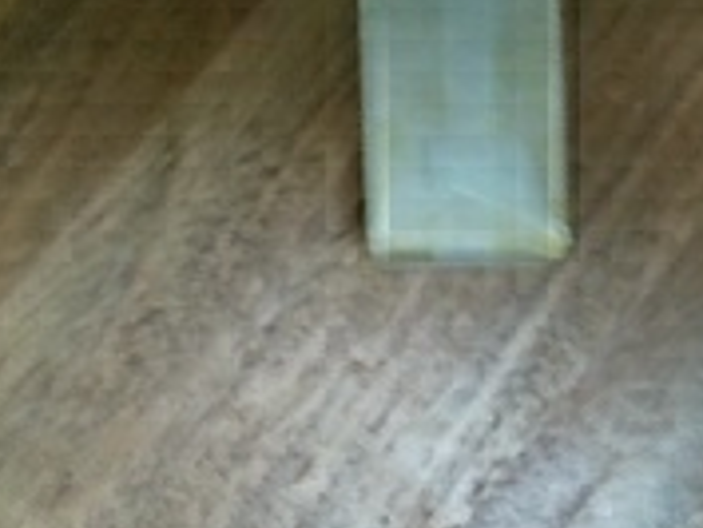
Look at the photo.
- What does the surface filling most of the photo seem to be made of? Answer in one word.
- Wood
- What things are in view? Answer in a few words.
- A pale object and a brown streaked surface
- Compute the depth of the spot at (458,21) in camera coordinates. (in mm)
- 192 millimeters
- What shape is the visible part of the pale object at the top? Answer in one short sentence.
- It is roughly rectangular.
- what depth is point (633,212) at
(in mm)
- 217 millimeters
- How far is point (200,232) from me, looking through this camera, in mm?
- 222 millimeters
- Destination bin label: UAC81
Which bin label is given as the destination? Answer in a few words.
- UAC81
